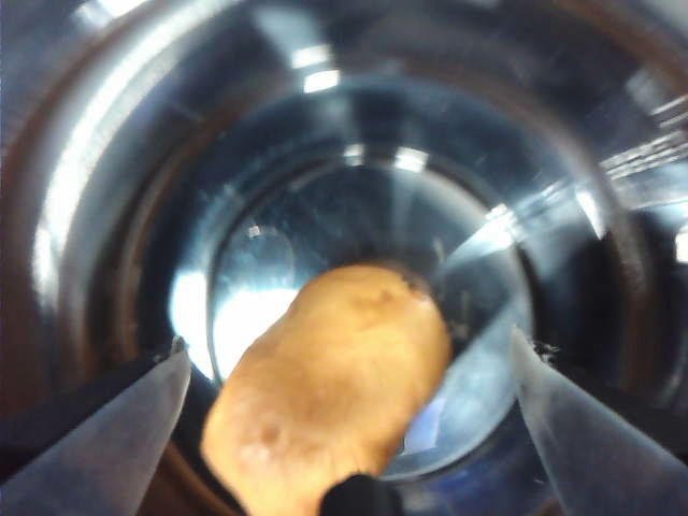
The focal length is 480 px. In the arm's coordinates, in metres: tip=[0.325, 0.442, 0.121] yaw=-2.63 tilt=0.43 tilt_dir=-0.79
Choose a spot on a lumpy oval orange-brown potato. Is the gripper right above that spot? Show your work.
Lumpy oval orange-brown potato: pixel (316, 405)
Going straight down, the gripper lands at: (352, 350)
Gap right in the image ≈ -0.009 m
Gap up in the image ≈ -0.014 m
Image right, in the arm's axes = (cos(yaw), sin(yaw)) = (cos(-2.63), sin(-2.63)) = (-0.872, -0.490)
Image up, in the arm's axes = (-sin(yaw), cos(yaw)) = (0.490, -0.872)
Move = gap right * image right + gap up * image up = -0.009 * (-0.872, -0.490) + (-0.014) * (0.490, -0.872) = (0.001, 0.017) m
New position = tip + move = (0.325, 0.442) + (0.001, 0.017) = (0.326, 0.459) m
Distance to move = sqrt(0.001^2 + 0.017^2) = 0.017 m
Lined up (within 0.02 m)? 0.017 < 0.02, so yes
